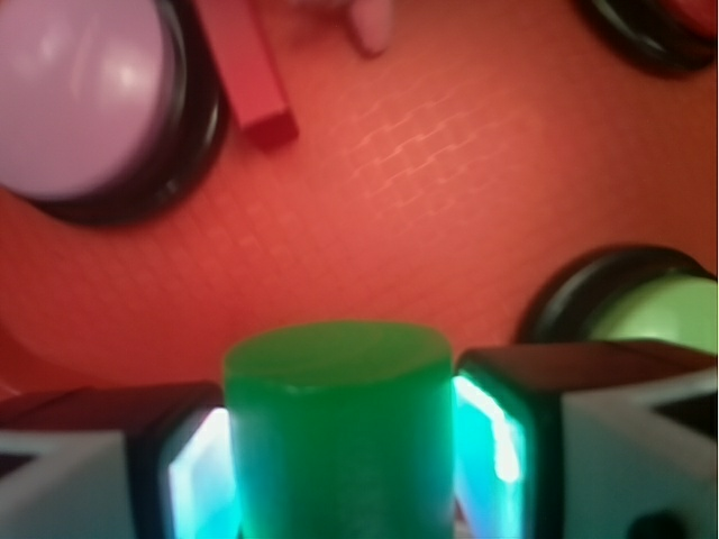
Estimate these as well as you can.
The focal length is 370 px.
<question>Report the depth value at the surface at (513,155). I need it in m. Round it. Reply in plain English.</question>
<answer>From where the picture was taken, the surface at (513,155) is about 0.13 m away.</answer>
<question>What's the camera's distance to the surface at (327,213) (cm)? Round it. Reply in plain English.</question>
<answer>The range from the camera to the surface at (327,213) is 13 cm.</answer>
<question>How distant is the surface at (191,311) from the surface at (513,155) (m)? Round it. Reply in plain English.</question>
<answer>The surface at (513,155) and the surface at (191,311) sit about 0.13 m from each other.</answer>
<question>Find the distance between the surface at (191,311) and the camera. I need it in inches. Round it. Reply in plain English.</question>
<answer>Looking through the camera, the surface at (191,311) is about 5 in away.</answer>
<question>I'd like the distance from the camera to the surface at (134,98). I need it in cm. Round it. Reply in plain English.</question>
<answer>The distance between the lens and the surface at (134,98) is 9 cm.</answer>
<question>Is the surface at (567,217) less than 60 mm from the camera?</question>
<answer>No.</answer>
